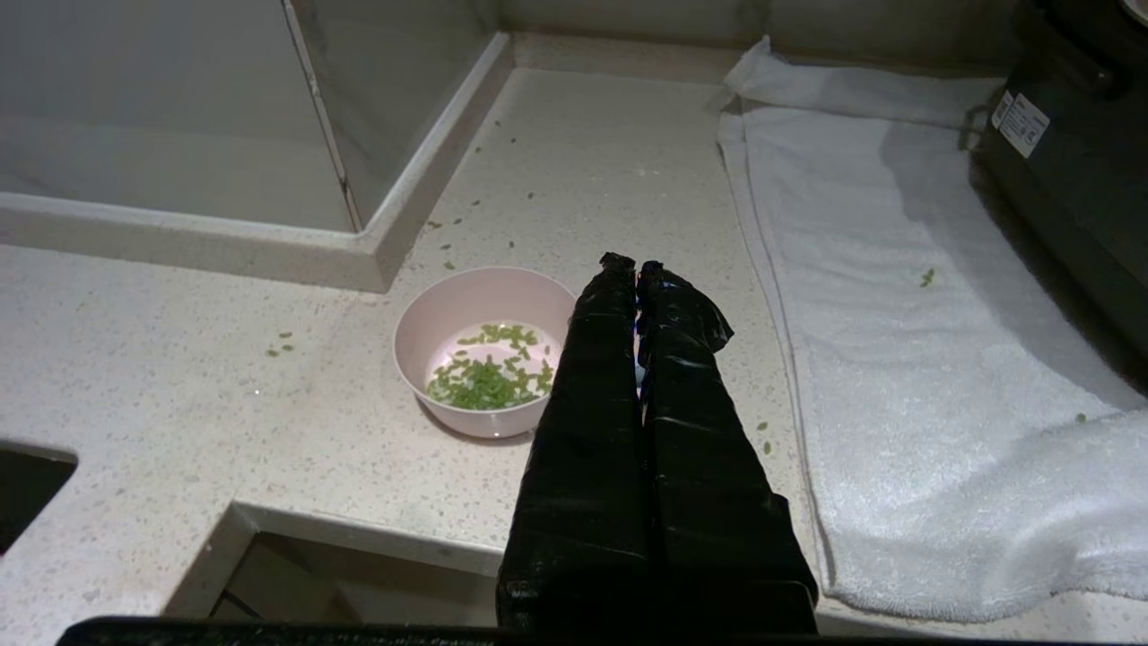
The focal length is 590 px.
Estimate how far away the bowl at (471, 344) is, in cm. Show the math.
Physical span ≈ 9.4 cm
Endpoints: (398, 324), (539, 364)
Span in pixels = √((539 - 398)² + (364 - 324)²) = 147 px
Distance = focal length · physical span / span in pixels = 590 · 9.4 / 147 = 37.7 cm
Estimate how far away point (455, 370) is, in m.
0.393
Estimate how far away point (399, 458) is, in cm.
35.2
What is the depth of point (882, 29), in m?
0.639
